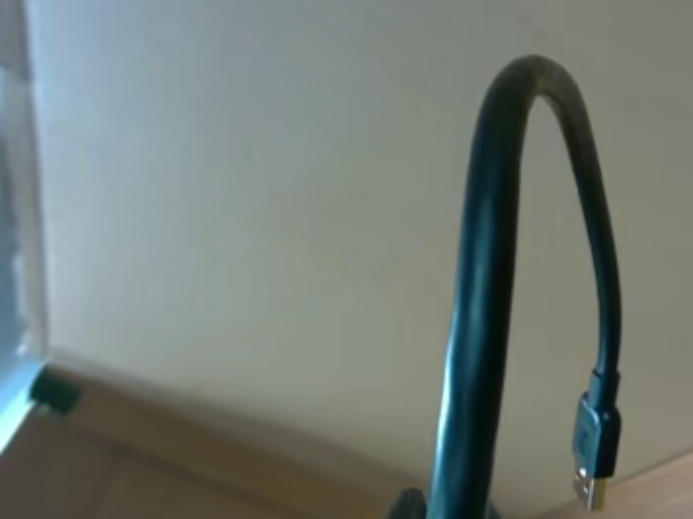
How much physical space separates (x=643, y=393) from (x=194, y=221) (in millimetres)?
490

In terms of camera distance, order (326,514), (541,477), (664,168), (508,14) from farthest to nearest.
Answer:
(326,514), (541,477), (664,168), (508,14)

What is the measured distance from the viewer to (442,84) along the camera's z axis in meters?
0.433

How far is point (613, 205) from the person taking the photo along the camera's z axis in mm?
458

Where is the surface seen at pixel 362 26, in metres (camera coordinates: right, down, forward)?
(0.012, -0.152, 0.423)

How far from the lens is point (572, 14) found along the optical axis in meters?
0.363

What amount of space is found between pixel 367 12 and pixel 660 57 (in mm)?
185

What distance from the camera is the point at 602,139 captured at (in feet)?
1.377

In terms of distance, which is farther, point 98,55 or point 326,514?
point 326,514

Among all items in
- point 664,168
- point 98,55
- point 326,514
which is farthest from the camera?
point 326,514

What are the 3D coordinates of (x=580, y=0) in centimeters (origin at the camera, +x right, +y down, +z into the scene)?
(13.6, -15.1, 35.6)

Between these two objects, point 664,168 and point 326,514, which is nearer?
point 664,168

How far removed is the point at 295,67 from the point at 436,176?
0.430ft

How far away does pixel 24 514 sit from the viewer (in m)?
0.867

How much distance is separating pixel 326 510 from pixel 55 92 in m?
0.648

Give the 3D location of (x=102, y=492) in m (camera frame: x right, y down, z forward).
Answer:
(-0.322, 0.314, 0.893)

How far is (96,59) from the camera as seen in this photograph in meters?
0.527

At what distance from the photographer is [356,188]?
53.7 cm

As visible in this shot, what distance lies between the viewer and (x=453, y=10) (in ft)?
1.281

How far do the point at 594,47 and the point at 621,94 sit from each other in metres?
0.038

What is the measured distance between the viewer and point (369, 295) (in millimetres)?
646

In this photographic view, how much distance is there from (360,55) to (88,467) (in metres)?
0.722

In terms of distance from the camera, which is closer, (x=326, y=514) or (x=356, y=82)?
(x=356, y=82)
